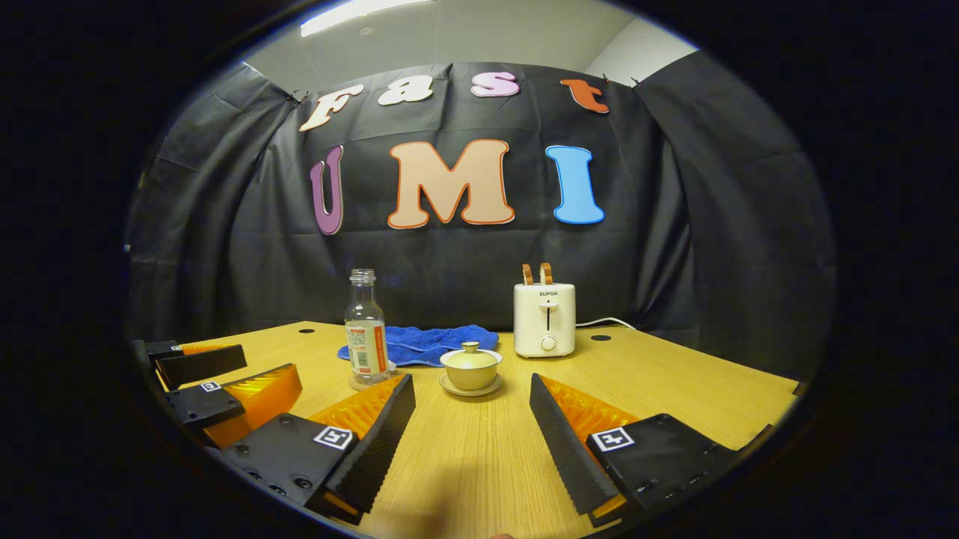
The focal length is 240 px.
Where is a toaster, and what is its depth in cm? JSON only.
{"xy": [544, 302], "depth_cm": 45.4}
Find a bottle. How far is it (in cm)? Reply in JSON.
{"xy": [364, 313], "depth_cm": 31.9}
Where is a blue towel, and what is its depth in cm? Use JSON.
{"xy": [417, 346], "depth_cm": 48.7}
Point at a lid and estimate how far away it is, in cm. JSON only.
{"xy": [470, 358], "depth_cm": 31.8}
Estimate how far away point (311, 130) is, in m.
0.647
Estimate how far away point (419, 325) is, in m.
0.726
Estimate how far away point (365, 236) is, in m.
0.676
